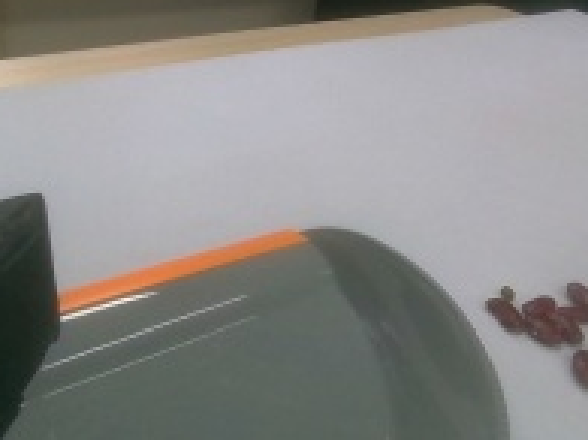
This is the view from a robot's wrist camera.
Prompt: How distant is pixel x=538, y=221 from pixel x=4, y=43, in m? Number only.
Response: 1.378

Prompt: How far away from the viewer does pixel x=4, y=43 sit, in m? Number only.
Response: 1.401

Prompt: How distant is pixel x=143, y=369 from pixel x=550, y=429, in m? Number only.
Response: 0.127

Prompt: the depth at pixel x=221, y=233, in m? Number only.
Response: 0.276

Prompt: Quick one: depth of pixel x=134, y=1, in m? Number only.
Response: 1.545

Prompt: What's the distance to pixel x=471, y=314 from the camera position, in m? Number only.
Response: 0.249

